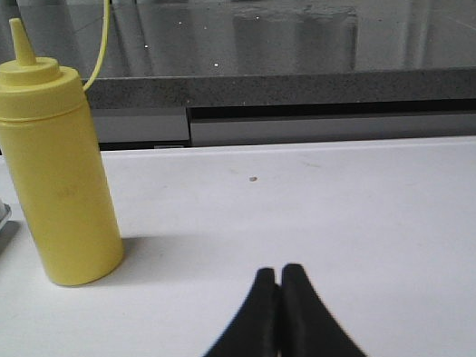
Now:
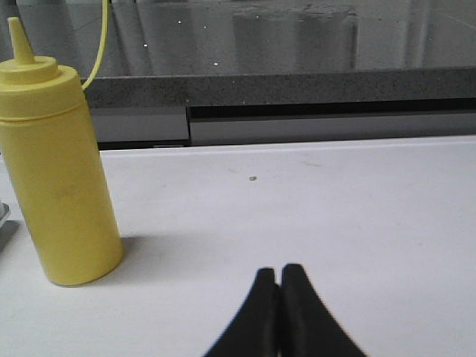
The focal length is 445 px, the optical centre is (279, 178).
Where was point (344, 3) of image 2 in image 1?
[344, 4]
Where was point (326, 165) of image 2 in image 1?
[326, 166]
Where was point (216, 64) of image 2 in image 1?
[216, 64]
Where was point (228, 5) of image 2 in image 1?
[229, 6]
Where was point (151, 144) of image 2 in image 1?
[152, 145]
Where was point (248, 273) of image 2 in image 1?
[248, 273]
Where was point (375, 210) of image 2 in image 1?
[375, 210]
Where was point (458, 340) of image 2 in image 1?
[458, 340]
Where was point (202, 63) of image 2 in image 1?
[203, 63]
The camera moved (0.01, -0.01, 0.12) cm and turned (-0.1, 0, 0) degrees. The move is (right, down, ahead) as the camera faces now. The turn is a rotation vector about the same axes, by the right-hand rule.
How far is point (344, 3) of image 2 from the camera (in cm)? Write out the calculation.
Same point in image 1: (344, 4)
Lens distortion: small
Without the rotation = (344, 4) rotated by (0.1, 0, 0) degrees = (344, 3)
Disparity in x = 344 - 344 = 0 px, too small to triangulate
Estimated depth ~ 100.0 cm
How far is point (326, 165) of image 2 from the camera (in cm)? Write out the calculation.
Same point in image 1: (326, 166)
Lens distortion: small
Without the rotation = (326, 166) rotated by (0.1, 0, 0) degrees = (326, 165)
Disparity in x = 326 - 326 = 0 px, too small to triangulate
Estimated depth ~ 53.5 cm
